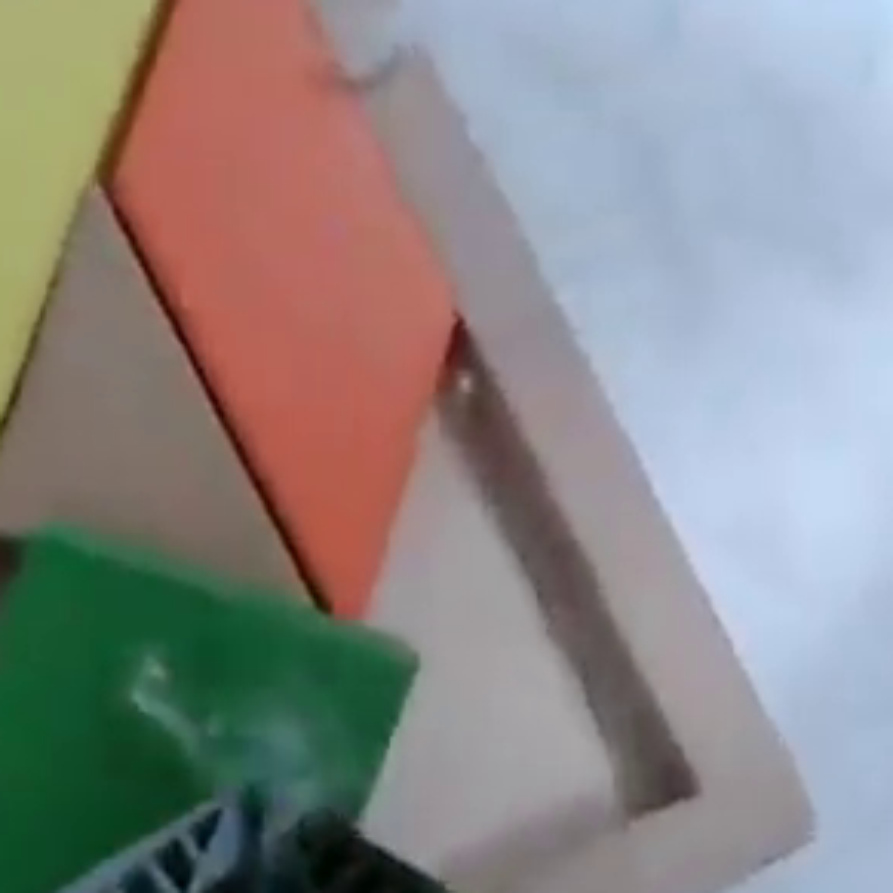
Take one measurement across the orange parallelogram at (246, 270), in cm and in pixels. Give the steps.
Real size ≈ 2.5 cm
Endpoints: (165, 312), (398, 194)
Apparent size = √((398 − 165)² + (312 − 194)²) = 261 px
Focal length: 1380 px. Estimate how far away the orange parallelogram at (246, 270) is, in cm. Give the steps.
Distance = focal length × real size ÷ apparent size = 1380 × 2.5 ÷ 261 = 13.2 cm
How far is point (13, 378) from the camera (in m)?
0.12
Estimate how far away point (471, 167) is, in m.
0.13
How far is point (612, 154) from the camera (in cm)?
14.7
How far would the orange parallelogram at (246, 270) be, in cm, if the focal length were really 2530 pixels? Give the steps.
Distance = focal length × real size ÷ apparent size = 2530 × 2.5 ÷ 261 = 24.2 cm
